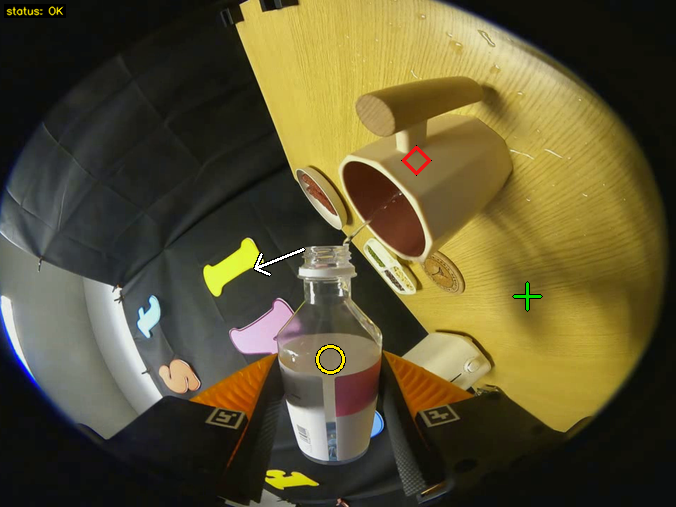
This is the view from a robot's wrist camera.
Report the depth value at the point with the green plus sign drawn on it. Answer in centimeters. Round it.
19cm.
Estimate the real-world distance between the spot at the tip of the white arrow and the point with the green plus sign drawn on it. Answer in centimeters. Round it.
86cm.
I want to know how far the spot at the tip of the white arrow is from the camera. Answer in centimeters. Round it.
86cm.
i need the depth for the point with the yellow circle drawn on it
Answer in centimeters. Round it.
10cm.
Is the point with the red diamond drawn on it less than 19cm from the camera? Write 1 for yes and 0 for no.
1
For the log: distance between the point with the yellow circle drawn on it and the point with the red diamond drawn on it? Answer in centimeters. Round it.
12cm.
